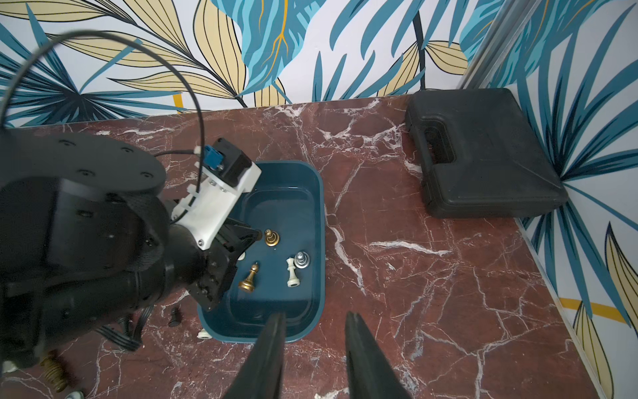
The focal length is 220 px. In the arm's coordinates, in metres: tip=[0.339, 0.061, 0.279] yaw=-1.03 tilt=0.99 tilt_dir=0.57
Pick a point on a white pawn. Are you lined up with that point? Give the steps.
White pawn: pixel (293, 281)
Going straight down, the gripper lands at: (321, 333)
Gap right in the image: about -0.040 m
Gap up in the image: about 0.063 m
Image right, in the arm's axes = (cos(yaw), sin(yaw)) = (cos(-1.03), sin(-1.03)) = (0.515, -0.857)
Image up, in the arm's axes = (-sin(yaw), cos(yaw)) = (0.857, 0.515)
Move = gap right * image right + gap up * image up = -0.040 * (0.515, -0.857) + 0.063 * (0.857, 0.515) = (0.033, 0.067) m
Goal = tip + move = (0.339, 0.061) + (0.033, 0.067) = (0.372, 0.128) m
Distance to move = sqrt(0.033^2 + 0.067^2) = 0.075 m
Lined up (within 0.02 m)? 0.075 >= 0.02, so no
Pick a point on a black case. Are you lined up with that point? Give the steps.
Black case: pixel (488, 171)
Going straight down, the gripper lands at: (321, 333)
Gap right in the image: about 0.267 m
Gap up in the image: about 0.208 m
Image right, in the arm's axes = (cos(yaw), sin(yaw)) = (cos(-1.03), sin(-1.03)) = (0.515, -0.857)
Image up, in the arm's axes = (-sin(yaw), cos(yaw)) = (0.857, 0.515)
Move = gap right * image right + gap up * image up = 0.267 * (0.515, -0.857) + 0.208 * (0.857, 0.515) = (0.316, -0.122) m
Goal = tip + move = (0.339, 0.061) + (0.316, -0.122) = (0.655, -0.061) m
Distance to move = sqrt(0.316^2 + (-0.122)^2) = 0.339 m
Lined up (within 0.02 m)? 0.339 >= 0.02, so no
